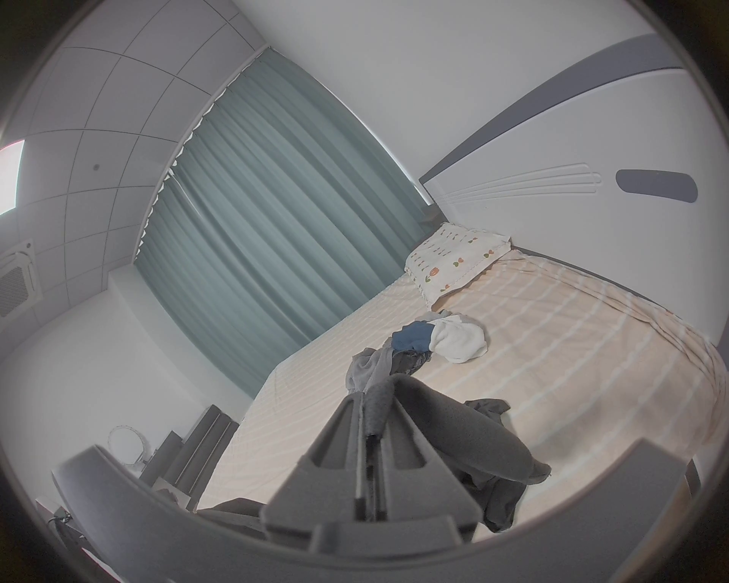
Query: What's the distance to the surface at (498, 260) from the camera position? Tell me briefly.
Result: 685 mm.
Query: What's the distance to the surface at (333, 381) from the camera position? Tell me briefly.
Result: 880 mm.
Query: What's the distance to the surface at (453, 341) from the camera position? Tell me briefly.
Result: 482 mm.
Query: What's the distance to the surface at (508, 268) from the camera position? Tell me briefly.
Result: 622 mm.
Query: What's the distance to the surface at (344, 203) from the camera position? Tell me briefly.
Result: 1534 mm.
